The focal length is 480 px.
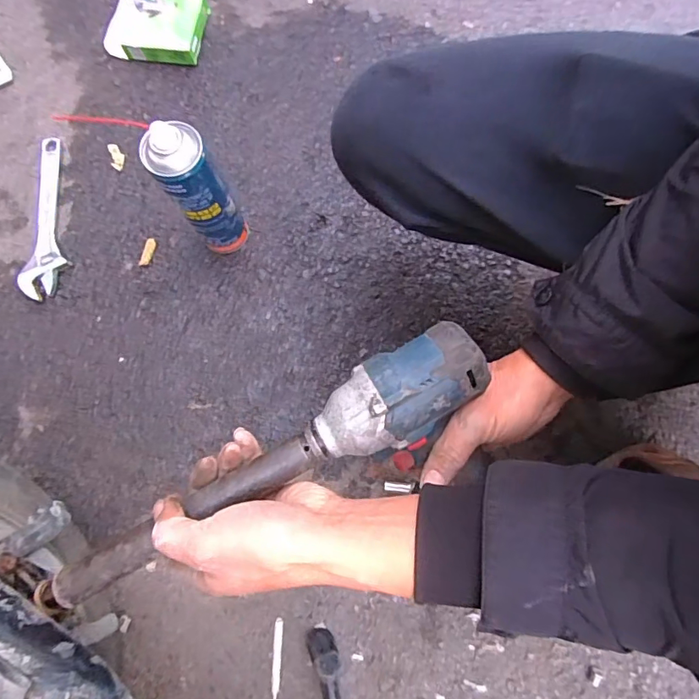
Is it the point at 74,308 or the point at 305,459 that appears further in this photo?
the point at 74,308

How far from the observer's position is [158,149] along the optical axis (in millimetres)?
464

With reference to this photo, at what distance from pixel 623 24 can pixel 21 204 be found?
0.96 m

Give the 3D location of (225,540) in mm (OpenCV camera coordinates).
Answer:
(-73, 112, 287)

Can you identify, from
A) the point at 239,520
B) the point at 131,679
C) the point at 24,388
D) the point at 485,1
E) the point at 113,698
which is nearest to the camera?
the point at 239,520

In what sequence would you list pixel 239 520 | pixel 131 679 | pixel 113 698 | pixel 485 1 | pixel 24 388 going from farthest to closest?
1. pixel 485 1
2. pixel 24 388
3. pixel 131 679
4. pixel 113 698
5. pixel 239 520

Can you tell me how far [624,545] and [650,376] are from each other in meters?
0.13

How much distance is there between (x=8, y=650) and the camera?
0.29m

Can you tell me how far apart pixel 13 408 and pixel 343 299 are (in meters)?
0.44

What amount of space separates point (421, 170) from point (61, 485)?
1.878 feet

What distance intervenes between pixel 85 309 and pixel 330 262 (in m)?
0.34

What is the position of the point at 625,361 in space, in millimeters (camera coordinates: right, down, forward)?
(193, 8, 325)

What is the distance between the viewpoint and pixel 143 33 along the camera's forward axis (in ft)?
2.31

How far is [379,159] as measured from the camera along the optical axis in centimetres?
37.5

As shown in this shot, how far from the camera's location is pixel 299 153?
69.2 centimetres

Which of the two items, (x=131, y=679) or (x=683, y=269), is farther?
(x=131, y=679)

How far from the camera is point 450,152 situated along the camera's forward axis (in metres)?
0.35

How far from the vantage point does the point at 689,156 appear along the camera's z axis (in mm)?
307

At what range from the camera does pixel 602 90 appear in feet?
1.02

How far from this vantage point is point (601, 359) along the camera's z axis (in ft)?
1.07

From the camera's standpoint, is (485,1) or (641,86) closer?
(641,86)

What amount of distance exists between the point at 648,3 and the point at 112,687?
1.09 m

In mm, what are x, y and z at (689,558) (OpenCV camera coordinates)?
(183, 112, 253)
